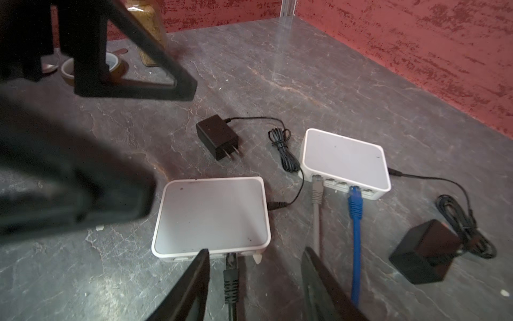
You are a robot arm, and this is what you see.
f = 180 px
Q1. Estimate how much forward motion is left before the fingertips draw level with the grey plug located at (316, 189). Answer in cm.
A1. 10.5 cm

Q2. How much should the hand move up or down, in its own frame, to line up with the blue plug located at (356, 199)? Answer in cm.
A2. 4.5 cm down

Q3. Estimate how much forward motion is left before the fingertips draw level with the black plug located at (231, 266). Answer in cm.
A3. 3.7 cm

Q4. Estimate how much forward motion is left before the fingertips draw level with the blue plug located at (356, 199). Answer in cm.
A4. 9.7 cm

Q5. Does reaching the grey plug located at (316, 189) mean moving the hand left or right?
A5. Right

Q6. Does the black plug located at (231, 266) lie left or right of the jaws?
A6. Left

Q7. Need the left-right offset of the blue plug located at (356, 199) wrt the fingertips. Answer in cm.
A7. 11.7 cm right

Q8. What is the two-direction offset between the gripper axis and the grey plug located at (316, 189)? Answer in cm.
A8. 7.4 cm right; 3.6 cm down

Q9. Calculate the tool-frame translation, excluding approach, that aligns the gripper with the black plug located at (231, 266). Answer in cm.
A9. 1.8 cm left; 6.1 cm down

